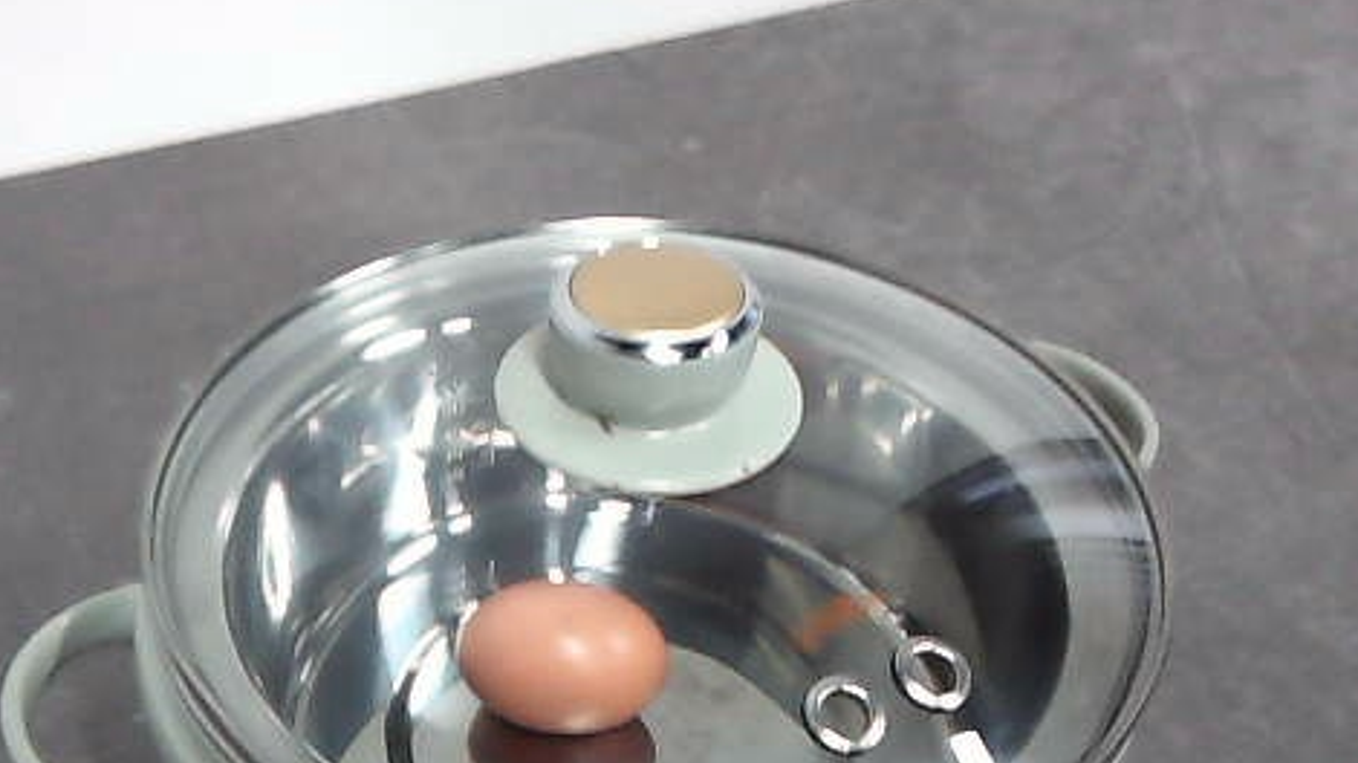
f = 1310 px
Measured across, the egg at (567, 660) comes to 4.0 cm.
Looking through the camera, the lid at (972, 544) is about 35.2 cm away.
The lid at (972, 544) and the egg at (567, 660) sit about 11.3 cm from each other.
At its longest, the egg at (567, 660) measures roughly 5.7 cm.
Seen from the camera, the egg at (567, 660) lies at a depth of 34.6 cm.
